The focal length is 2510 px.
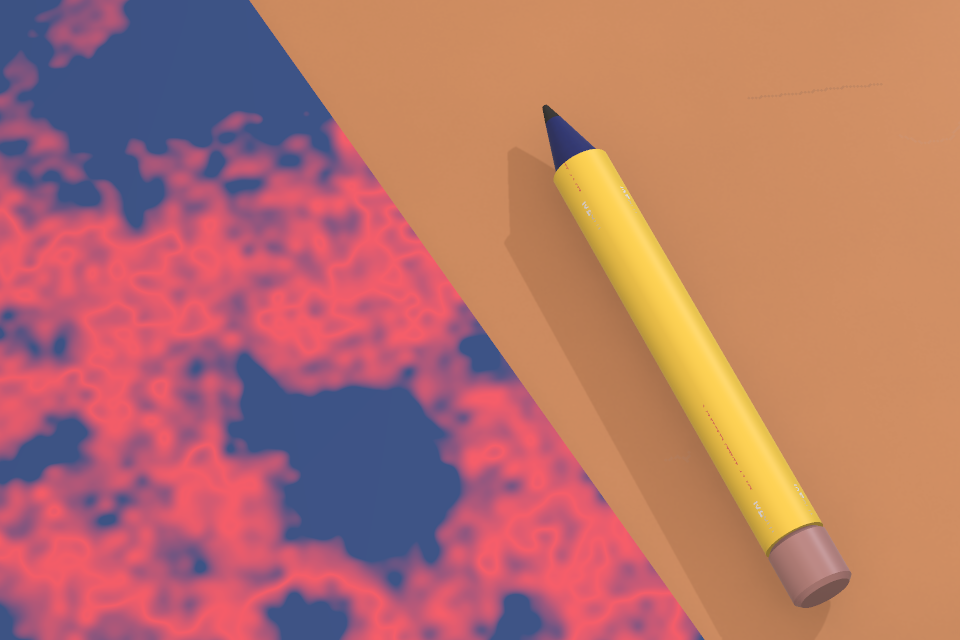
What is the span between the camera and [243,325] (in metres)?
0.50

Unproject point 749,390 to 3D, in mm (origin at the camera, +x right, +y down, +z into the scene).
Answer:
(53, 14, 494)

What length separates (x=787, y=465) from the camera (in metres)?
0.48

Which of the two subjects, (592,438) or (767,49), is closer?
(592,438)

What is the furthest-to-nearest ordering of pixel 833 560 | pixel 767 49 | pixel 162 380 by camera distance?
pixel 767 49 > pixel 162 380 > pixel 833 560

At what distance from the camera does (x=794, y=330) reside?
1.641ft

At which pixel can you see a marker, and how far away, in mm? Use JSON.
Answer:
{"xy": [696, 370], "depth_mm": 483}

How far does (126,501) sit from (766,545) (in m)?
0.12

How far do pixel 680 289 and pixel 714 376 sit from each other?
21 mm

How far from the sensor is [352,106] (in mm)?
526

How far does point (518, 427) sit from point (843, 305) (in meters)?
0.07

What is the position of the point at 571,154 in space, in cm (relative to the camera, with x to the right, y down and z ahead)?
(1.8, -3.3, 50.7)

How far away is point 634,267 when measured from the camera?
49.4cm

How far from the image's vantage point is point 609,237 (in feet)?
1.63

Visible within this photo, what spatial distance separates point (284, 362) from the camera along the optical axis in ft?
1.63

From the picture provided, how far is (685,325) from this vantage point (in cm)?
48.7

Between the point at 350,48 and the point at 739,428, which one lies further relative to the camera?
the point at 350,48

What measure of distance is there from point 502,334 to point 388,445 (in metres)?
0.03
